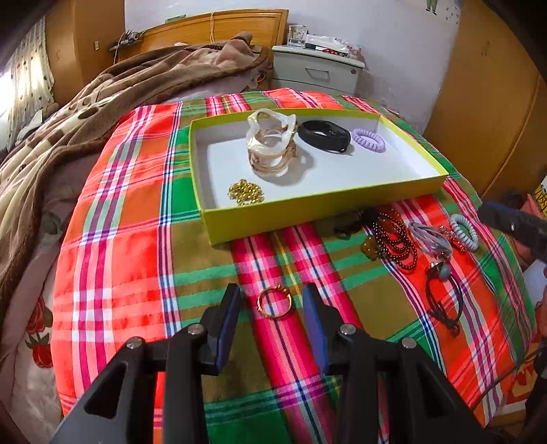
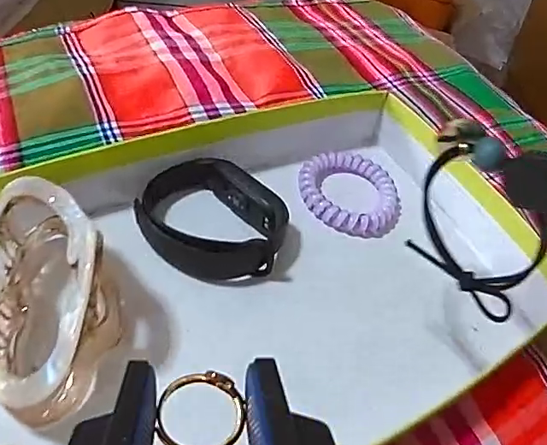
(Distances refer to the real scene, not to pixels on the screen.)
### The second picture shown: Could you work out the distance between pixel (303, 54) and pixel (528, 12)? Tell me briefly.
My estimate is 126.5 centimetres.

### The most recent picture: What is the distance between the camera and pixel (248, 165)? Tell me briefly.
26.1 centimetres or so.

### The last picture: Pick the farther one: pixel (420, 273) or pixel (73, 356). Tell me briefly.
Pixel (420, 273) is further away.

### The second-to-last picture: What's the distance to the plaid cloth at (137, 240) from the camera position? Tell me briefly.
14.1 centimetres from the camera.

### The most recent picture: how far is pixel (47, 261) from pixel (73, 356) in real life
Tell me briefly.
4.3 centimetres

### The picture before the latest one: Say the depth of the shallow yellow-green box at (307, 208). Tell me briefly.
Depth: 14.5 centimetres.

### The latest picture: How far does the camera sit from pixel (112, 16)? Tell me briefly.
Depth: 34.2 centimetres.

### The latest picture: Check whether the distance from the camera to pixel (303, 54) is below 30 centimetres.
no

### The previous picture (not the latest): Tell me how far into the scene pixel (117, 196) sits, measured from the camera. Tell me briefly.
Roughly 16.9 centimetres.

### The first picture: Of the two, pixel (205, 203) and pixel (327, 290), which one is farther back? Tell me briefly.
Pixel (205, 203) is more distant.

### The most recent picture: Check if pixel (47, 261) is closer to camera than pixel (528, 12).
yes

